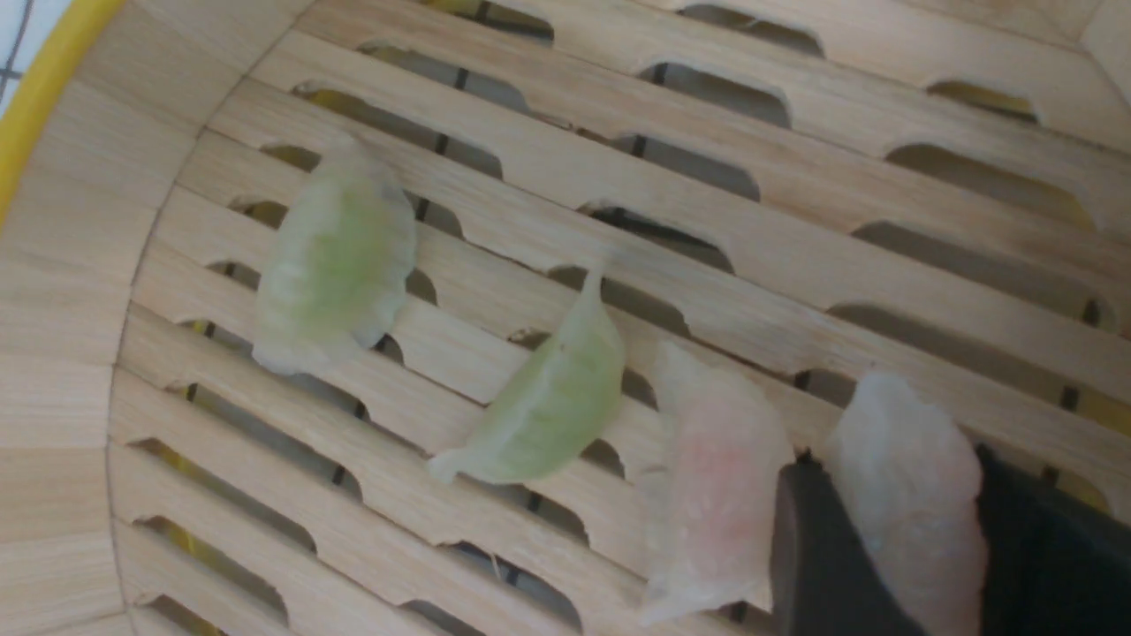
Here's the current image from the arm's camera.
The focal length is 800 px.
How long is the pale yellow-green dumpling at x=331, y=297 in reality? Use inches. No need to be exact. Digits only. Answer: 2
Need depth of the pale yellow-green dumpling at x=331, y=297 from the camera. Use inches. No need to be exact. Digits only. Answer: 6
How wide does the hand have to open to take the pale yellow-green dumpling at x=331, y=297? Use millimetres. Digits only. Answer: 25
